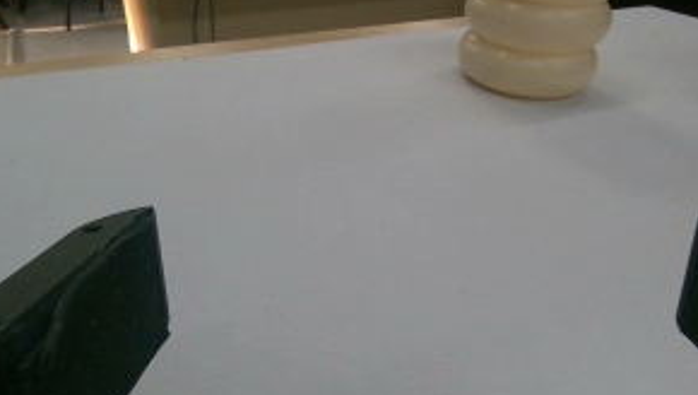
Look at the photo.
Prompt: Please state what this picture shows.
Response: The picture shows a cream-coloured, ribbed object standing near the far side of a pale, flat surface, with dark gripper fingers visible at the left and right edges.

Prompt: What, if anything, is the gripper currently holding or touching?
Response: Nothing.

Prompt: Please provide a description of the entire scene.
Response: A plain, pale surface fills most of the view, with a cream-coloured object made up of rounded rings standing towards the upper right, its top cut off by the frame. Two dark gripper fingers appear at the left and right edges. Beyond the far edge of the surface, part of a room is visible, including a bright vertical strip of light.

Prompt: Let me know the depth of the spot at 407,326. (in m)
Response: 0.184

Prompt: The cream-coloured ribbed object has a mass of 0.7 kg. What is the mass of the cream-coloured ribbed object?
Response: 0.7 kg

